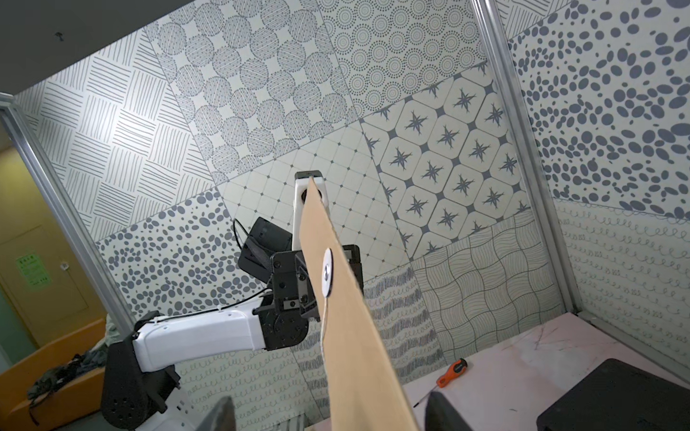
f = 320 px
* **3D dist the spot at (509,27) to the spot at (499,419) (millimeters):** 722
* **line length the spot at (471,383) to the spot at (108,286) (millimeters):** 859
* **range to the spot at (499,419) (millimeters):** 611
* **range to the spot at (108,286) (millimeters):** 722
